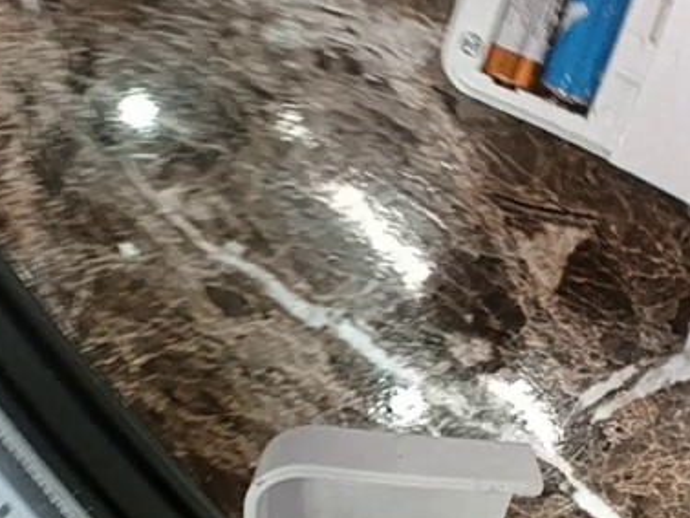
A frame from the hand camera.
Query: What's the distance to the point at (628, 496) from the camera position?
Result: Its depth is about 5.4 inches.
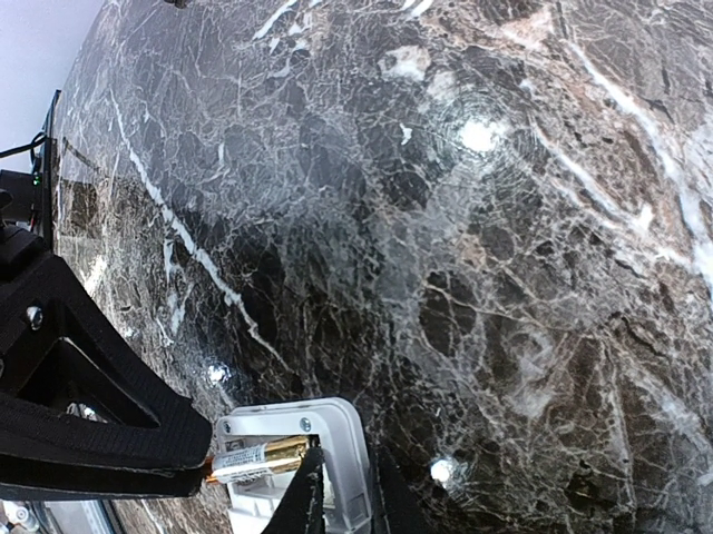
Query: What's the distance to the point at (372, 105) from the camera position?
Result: Its depth is about 4.1 inches.
